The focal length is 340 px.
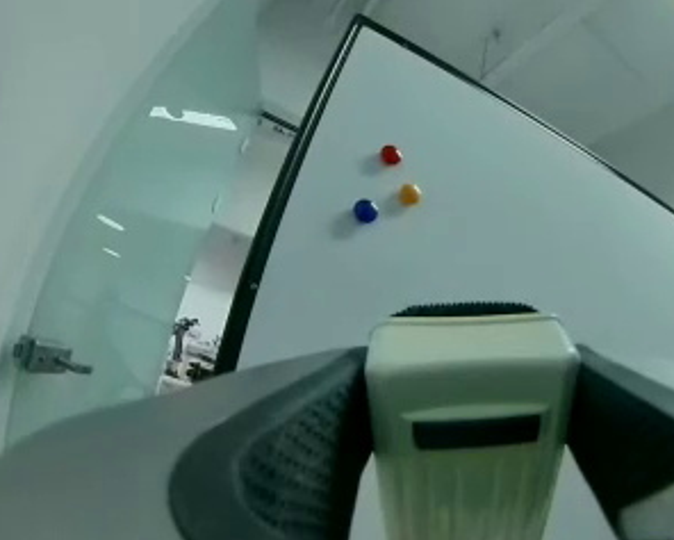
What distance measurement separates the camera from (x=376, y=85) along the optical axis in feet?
1.497

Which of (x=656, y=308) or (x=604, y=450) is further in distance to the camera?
(x=656, y=308)

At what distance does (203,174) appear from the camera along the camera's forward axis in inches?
58.66

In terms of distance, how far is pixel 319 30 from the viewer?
2143mm

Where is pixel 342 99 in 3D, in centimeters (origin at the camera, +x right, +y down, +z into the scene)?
(-0.3, -22.6, 43.5)

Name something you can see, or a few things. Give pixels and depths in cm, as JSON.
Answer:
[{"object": "eraser", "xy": [470, 488], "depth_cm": 10.7}]

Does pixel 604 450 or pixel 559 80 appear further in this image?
pixel 559 80

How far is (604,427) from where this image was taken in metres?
0.078

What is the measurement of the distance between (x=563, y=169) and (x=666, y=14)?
8.093 ft

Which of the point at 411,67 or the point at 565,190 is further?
the point at 565,190

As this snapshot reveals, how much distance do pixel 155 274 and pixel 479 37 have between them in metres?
2.580

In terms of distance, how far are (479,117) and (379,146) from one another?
0.216m

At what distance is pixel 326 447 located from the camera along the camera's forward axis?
99 mm

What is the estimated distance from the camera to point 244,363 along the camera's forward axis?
0.352m

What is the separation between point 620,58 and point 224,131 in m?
2.919

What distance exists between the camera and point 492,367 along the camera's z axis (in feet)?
0.294

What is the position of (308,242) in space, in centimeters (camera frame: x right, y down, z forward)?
(-3.1, -2.9, 39.1)

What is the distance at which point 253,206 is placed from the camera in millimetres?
3123
